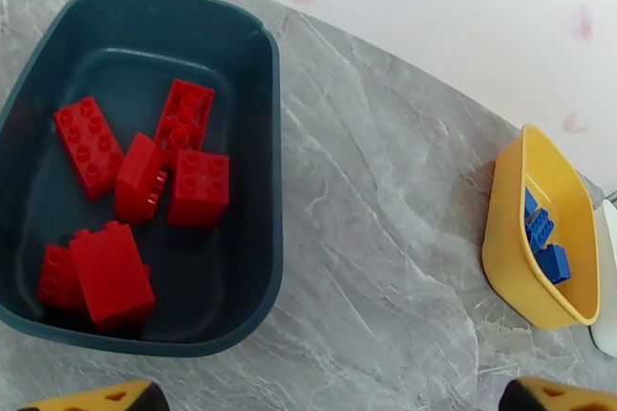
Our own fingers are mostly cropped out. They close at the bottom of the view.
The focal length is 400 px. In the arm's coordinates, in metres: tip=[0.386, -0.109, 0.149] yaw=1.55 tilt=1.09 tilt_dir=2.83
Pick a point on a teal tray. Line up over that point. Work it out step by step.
Teal tray: pixel (274, 117)
Where the gripper would land: (217, 410)
Offset right in the image ≈ -0.002 m
Offset up in the image ≈ 0.160 m
Image right, in the arm's axes = (cos(yaw), sin(yaw)) = (cos(1.55), sin(1.55)) = (0.021, 1.000)
Image up, in the arm's axes = (-sin(yaw), cos(yaw)) = (-1.000, 0.021)
Move = offset right × image right + offset up × image up = -0.002 × (0.021, 1.000) + 0.160 × (-1.000, 0.021) = (-0.160, 0.001) m
Target = tip + move = (0.386, -0.109) + (-0.160, 0.001) = (0.226, -0.108) m
Distance to move = √((-0.160)² + 0.001²) = 0.160 m
Already lined up (within 0.02 m)? 0.160 ≥ 0.02, so no
